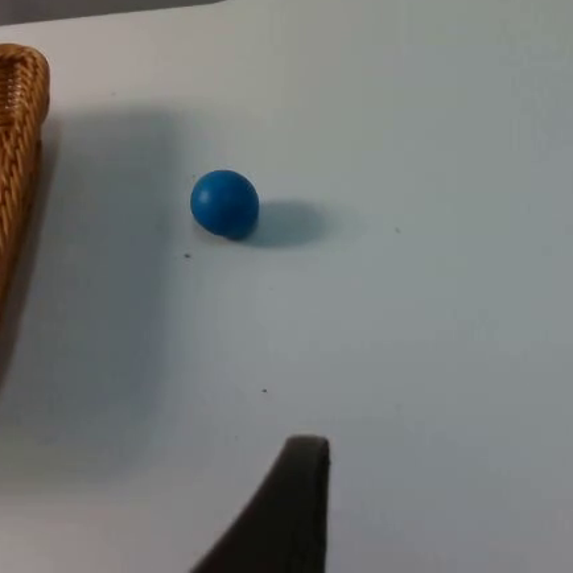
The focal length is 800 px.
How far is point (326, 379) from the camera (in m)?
0.446
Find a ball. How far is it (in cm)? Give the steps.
Pixel: (223, 203)
Edge pixels: (190, 205), (259, 205)
Size in the image = 259 - 190 = 69 px
Real size ≈ 4.2 cm
Depth = focal length * real size / size in the image = 800 * 4.2 / 69 = 48.7 cm
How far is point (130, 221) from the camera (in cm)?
54.0
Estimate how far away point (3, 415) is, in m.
0.445
